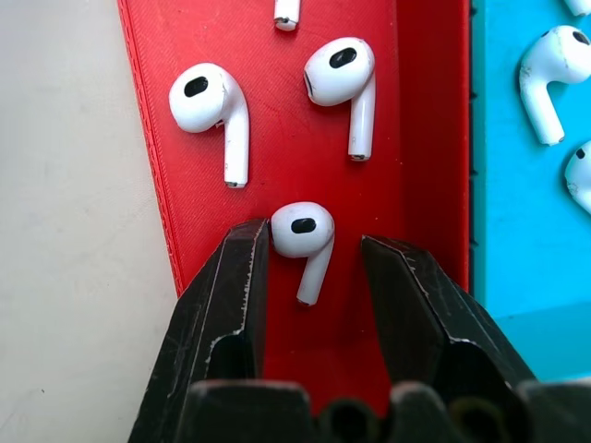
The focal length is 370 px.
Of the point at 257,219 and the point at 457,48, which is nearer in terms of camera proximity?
the point at 457,48

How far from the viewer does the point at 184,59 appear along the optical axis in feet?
0.304

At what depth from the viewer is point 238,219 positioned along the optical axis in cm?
10.1

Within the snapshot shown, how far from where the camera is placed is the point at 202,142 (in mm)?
96

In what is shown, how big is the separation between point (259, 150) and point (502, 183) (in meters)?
0.072

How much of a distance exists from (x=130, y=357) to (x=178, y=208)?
0.045 metres

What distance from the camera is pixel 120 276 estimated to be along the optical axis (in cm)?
9.9

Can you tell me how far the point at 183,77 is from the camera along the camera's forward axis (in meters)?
0.085

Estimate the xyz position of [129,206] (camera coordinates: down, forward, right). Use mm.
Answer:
(-4, 96, -43)

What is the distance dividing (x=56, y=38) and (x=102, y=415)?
10.3 cm

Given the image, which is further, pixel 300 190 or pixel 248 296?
pixel 300 190

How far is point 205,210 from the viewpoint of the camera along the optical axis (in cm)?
9.9

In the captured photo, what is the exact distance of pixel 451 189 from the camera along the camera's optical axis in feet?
0.259

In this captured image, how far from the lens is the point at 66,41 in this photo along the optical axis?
89mm

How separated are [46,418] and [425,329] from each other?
10.7cm

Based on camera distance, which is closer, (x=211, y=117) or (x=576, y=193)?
(x=211, y=117)

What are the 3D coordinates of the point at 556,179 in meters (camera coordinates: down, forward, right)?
(-0.013, 0.110, 0.081)

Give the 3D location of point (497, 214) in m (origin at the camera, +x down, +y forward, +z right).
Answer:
(-0.002, 0.109, 0.062)

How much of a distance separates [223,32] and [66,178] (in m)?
0.056

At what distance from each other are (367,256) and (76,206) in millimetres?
81

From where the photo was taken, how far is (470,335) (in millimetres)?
62
